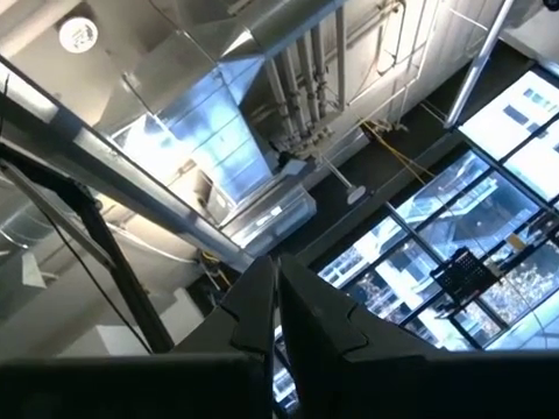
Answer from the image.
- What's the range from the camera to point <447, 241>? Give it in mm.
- About 4507 mm.
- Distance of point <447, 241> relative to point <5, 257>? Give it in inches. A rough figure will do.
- About 169 in.
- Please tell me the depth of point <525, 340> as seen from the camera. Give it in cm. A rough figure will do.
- About 393 cm.
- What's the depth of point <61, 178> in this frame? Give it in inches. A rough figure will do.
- About 32 in.
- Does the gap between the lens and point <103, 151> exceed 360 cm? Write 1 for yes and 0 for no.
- 0
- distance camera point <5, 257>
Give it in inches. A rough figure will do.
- About 84 in.
